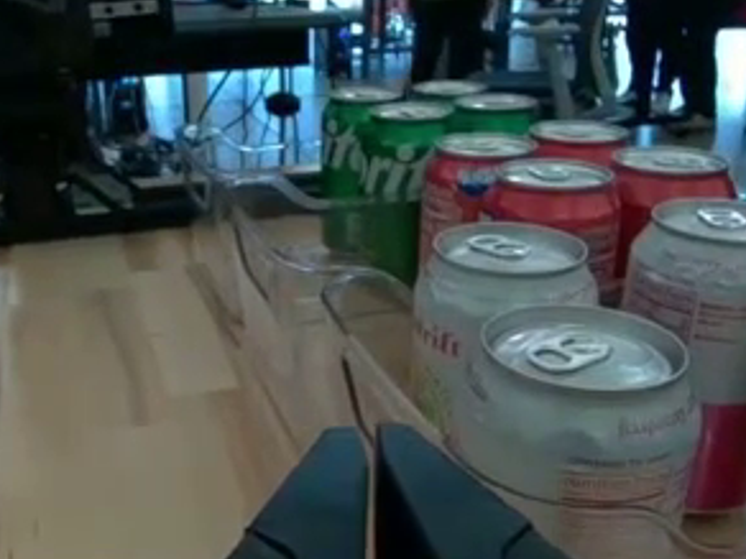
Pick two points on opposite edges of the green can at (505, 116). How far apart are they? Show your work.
True size ≈ 5.8 cm
Opposite edges: (453, 116), (537, 116)
Size in the image = 537 − 453 = 84 px
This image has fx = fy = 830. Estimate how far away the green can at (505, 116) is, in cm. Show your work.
Depth = focal length × true size / size in the image = 830 × 5.8 / 84 = 57.3 cm
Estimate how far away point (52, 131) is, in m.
0.70
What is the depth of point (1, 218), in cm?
73.1
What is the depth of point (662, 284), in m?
0.32
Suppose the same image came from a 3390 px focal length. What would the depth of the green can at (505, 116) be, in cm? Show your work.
Depth = focal length × true size / size in the image = 3390 × 5.8 / 84 = 234.1 cm
